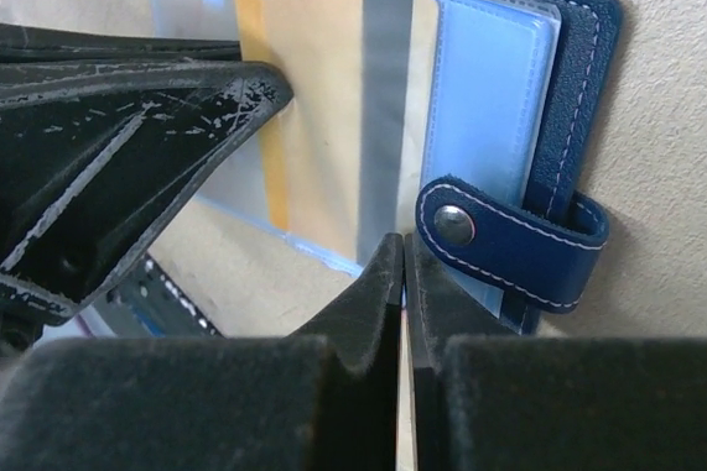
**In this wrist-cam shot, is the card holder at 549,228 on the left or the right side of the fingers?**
right

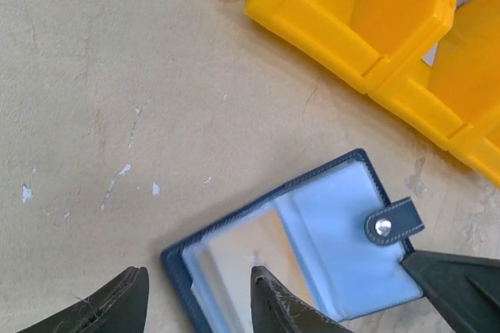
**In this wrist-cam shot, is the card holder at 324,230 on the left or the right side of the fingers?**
right

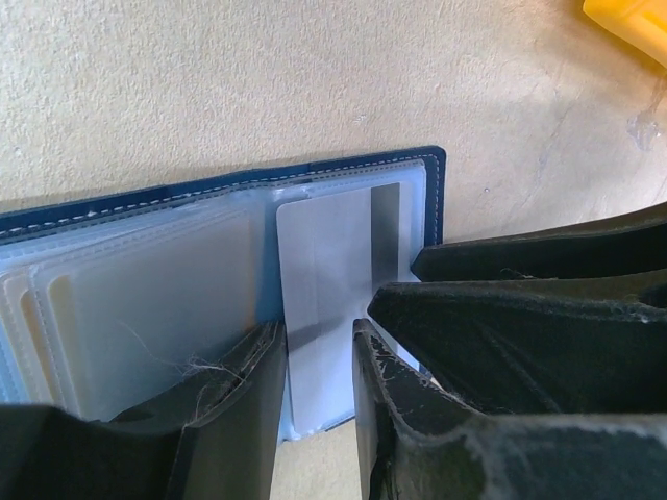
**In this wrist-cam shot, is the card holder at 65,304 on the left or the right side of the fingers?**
left

